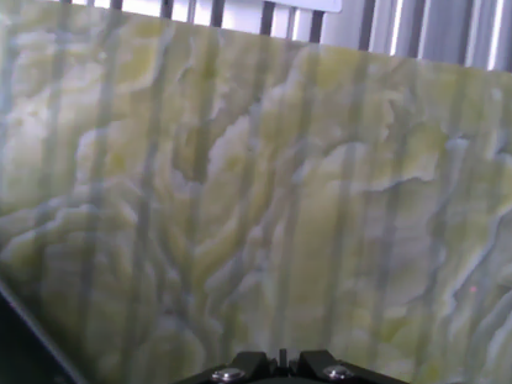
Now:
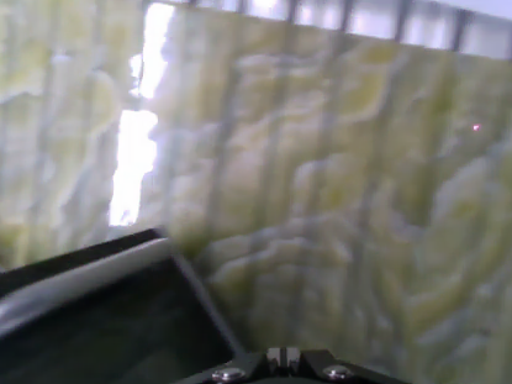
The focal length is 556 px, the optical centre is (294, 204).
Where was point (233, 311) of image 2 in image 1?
[25, 284]
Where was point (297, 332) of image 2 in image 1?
[91, 298]
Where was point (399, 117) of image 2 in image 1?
[170, 85]
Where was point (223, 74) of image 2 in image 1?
[1, 51]
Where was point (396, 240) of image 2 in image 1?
[178, 196]
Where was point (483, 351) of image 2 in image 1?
[260, 287]
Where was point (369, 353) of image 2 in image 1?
[161, 305]
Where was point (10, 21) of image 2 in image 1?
out of view
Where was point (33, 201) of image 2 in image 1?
out of view
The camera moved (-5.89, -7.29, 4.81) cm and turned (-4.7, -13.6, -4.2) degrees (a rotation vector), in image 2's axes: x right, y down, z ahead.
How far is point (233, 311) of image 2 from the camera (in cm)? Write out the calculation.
Match in image 1: (25, 284)
Lens distortion: small
Corrected for the turn = (25, 284) rotated by (4.7, 13.6, 4.2) degrees = (172, 220)
Parallax in y = 220 - 311 = -91 px
Pixels from centre = 220 - 204 = 16 px
Depth = (focal length * move down - pixels from centre * move ahead) / parallax = (556 * (-7.29) - 16 * 4.81) / (-91) = (-4053.24 - 76.96) / (-91) = -4130.2 / (-91) = 45.4 cm
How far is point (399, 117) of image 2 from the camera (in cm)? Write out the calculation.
Match in image 1: (170, 85)
Lens distortion: small
Corrected for the turn = (170, 85) rotated by (4.7, 13.6, 4.2) degrees = (313, 35)
Parallax in x = 313 - 399 = -86 px
Pixels from centre = 313 - 294 = 19 px
Depth = (focal length * move right - pixels from centre * move ahead) / parallax = (556 * (-5.89) - 19 * 4.81) / (-86) = (-3274.84 - 91.39) / (-86) = -3366.23 / (-86) = 39.1 cm
